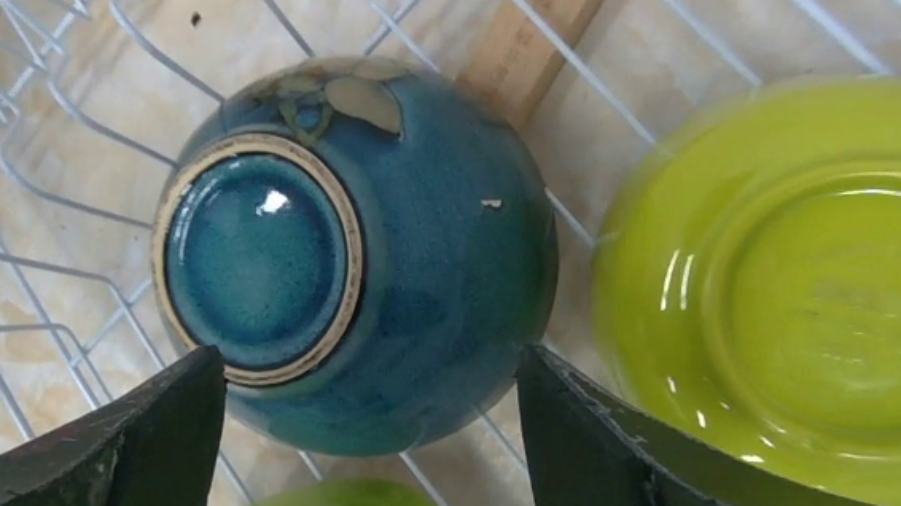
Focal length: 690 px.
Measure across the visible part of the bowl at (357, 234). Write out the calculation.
True size ≈ 10.3 cm
Edge pixels: (248, 423), (456, 90)
Apparent size = √((456 - 248)² + (423 - 90)²) = 393 px
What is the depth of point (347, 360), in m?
0.161
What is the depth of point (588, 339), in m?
0.226
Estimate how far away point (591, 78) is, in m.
0.214
